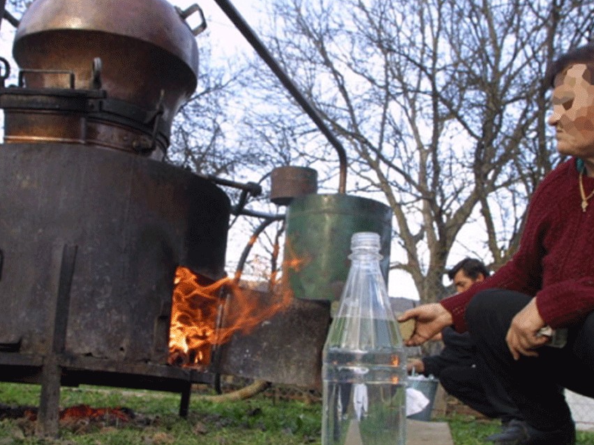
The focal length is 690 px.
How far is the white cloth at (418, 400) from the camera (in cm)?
513.7
